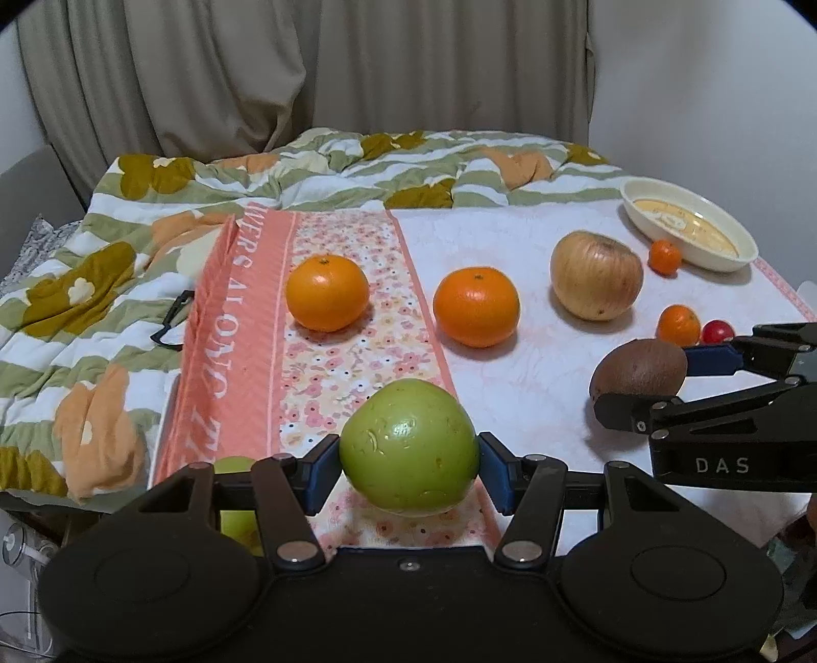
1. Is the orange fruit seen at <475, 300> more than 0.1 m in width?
nope
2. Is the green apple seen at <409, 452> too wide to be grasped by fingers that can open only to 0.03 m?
yep
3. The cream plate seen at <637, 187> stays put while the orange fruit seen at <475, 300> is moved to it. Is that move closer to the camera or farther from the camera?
farther
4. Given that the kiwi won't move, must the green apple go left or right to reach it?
right
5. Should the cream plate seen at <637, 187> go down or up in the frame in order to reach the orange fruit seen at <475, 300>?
down
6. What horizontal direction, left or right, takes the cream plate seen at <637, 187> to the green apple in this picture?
left
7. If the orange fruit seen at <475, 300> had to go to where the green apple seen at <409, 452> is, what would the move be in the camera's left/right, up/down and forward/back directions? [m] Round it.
left: 0.04 m, down: 0.07 m, back: 0.11 m
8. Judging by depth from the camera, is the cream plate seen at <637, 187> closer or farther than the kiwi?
farther
